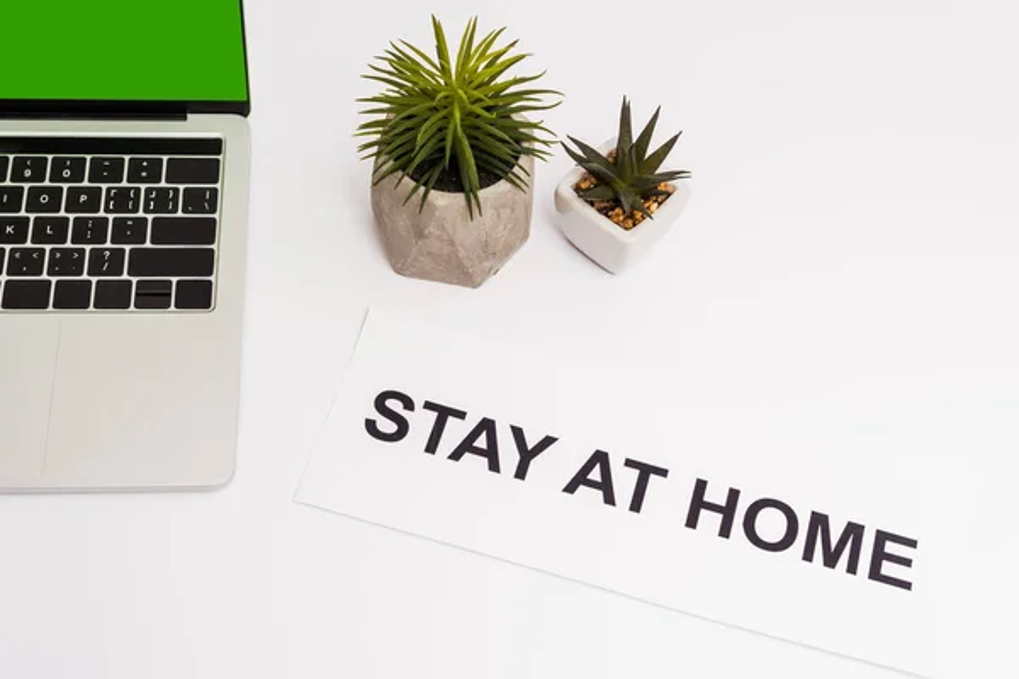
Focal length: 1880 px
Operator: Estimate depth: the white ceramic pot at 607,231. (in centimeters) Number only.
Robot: 92.7
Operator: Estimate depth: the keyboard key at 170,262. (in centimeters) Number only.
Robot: 91.0
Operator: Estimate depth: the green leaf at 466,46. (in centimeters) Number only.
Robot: 88.6
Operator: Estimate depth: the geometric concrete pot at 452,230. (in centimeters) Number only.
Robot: 90.1
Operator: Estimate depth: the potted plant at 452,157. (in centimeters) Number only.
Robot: 89.6
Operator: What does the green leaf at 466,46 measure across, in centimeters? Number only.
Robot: 0.6
